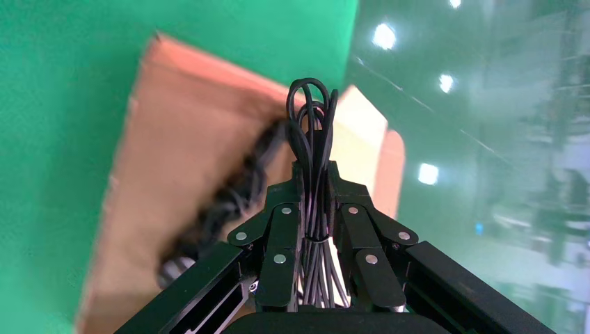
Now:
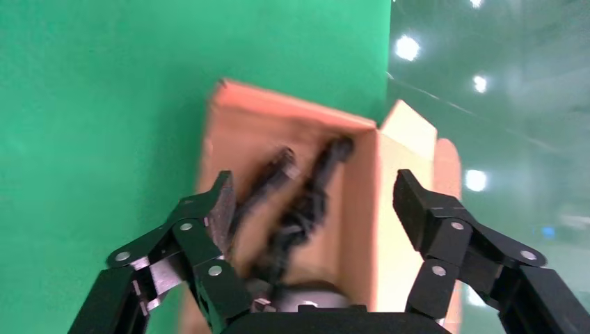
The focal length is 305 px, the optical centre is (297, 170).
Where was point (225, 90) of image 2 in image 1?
[159, 45]
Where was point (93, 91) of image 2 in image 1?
out of view
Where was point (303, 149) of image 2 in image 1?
[247, 124]
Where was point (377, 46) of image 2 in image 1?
[341, 26]
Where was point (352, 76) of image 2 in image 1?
[309, 54]
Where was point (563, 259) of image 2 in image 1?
[486, 255]
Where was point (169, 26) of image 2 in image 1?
out of view
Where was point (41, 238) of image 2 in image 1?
out of view
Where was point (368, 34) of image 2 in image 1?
[333, 11]
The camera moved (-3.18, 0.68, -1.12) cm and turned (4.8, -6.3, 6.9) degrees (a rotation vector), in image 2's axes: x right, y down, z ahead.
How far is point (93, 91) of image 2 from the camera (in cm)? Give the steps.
In image 1: out of view, so can't triangulate
Depth ≈ 26.7 cm
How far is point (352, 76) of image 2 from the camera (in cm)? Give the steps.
In image 1: (309, 54)
Lens distortion: small
Without the rotation = (309, 54) rotated by (-4.8, 6.3, -6.9) degrees = (330, 79)
Parallax in x = 330 - 352 = -22 px
Pixels from centre = 330 - 297 = 33 px
Depth = (focal length × move right - pixels from centre × move ahead) / parallax = (305 × (-3.18) - 33 × (-1.12)) / (-22) = (-969.9 - (-36.96)) / (-22) = -932.94 / (-22) = 42.4 cm
